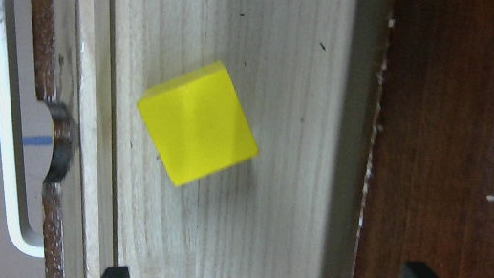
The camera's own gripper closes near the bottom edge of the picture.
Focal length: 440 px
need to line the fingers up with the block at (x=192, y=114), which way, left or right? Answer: left
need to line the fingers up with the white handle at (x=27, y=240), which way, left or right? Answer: left
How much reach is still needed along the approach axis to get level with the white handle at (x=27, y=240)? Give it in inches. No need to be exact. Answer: 4
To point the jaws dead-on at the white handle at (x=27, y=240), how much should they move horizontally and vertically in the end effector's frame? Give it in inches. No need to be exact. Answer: left: 5, down: 1
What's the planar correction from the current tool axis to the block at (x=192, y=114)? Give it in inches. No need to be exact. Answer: left: 1, up: 2
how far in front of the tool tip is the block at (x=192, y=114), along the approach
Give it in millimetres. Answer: 71
